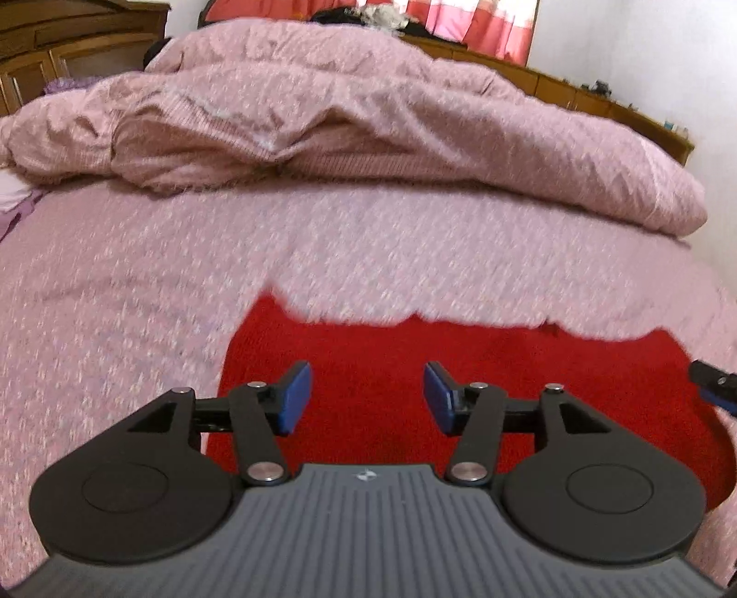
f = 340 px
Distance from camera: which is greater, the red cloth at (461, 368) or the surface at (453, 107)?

the surface at (453, 107)

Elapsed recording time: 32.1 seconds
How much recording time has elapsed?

The elapsed recording time is 32.1 seconds.

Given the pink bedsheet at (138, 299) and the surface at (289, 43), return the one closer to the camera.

the pink bedsheet at (138, 299)

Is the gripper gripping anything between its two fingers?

No, the fingers are open with nothing gripped between them.

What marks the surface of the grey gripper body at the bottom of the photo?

It has a series of parallel ridges running along it.

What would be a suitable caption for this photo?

An open gripper faces a red cloth laid on a bed with pink bedding.

